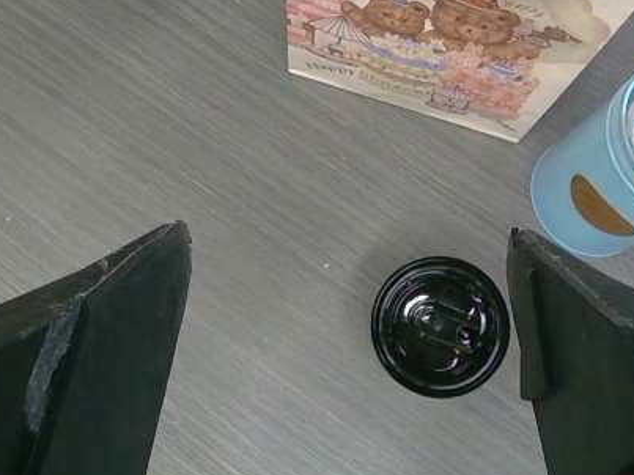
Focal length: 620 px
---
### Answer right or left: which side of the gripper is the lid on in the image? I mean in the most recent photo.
right

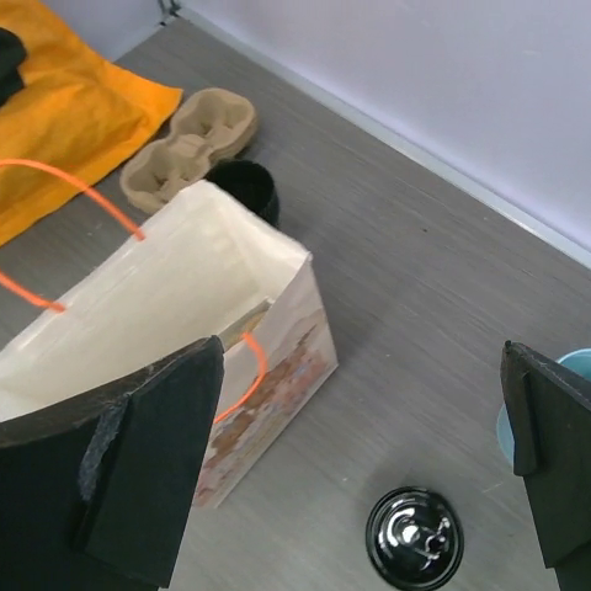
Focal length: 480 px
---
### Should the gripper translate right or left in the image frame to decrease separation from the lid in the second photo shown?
right

